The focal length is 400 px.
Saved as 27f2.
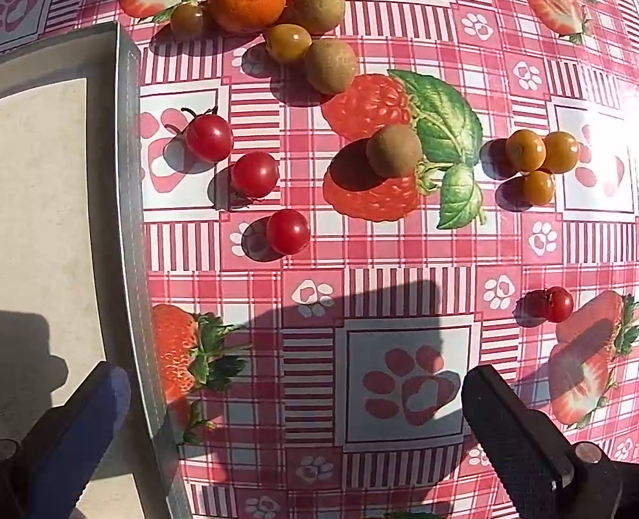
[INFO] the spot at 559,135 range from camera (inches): 7
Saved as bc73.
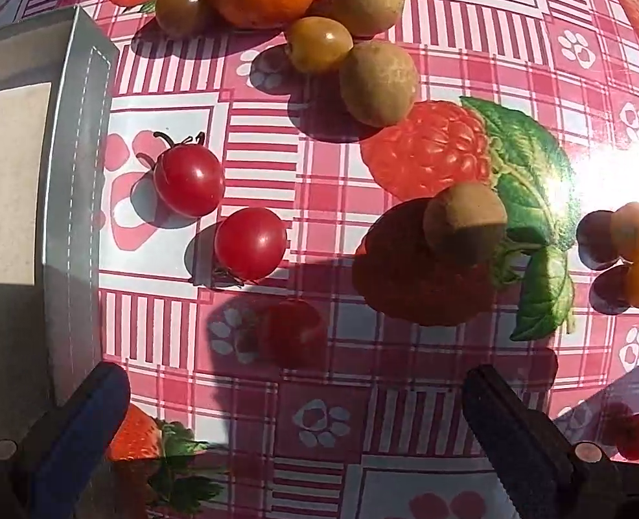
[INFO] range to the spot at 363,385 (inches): 5
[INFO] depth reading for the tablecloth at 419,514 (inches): 5
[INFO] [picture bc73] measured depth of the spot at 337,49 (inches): 5
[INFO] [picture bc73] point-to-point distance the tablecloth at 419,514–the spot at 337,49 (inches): 7
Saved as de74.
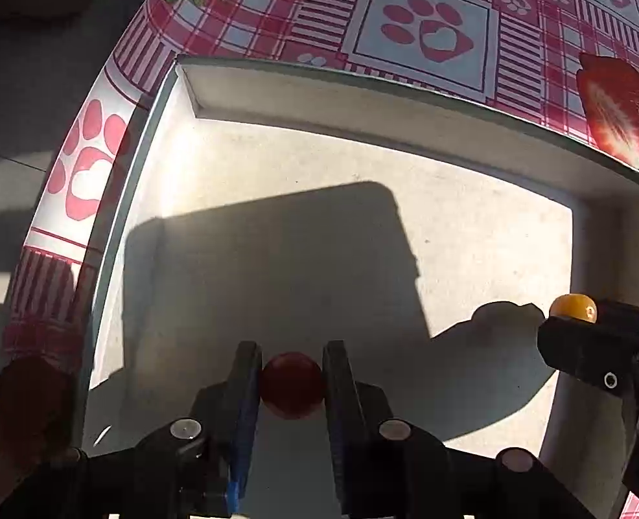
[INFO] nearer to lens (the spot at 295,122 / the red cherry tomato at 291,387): red cherry tomato at 291,387
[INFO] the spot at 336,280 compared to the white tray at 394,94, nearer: white tray at 394,94
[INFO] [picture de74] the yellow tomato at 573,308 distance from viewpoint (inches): 5
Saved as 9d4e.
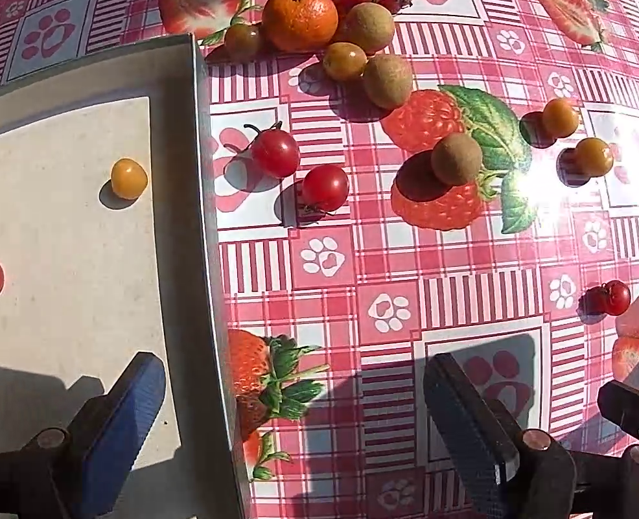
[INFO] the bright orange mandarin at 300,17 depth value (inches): 7
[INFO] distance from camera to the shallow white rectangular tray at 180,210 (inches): 7
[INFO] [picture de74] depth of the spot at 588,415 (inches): 6
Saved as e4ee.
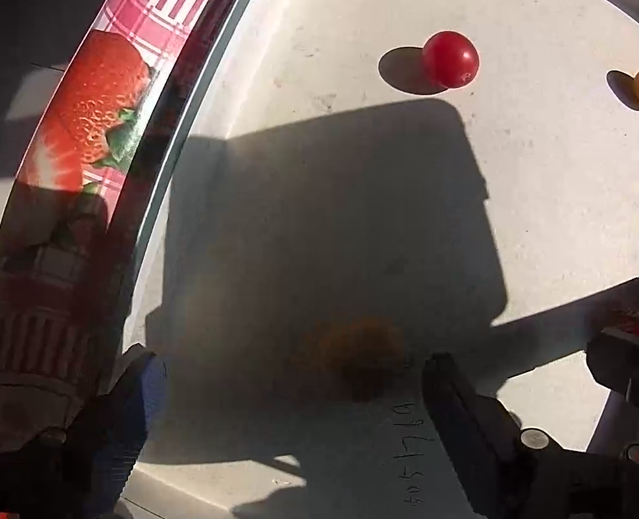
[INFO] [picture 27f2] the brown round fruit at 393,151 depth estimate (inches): 7
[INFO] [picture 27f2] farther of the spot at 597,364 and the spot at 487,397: spot at 597,364
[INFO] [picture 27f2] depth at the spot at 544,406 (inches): 8
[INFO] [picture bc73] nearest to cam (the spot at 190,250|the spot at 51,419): spot at 51,419
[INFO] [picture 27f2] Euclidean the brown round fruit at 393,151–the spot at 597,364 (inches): 7
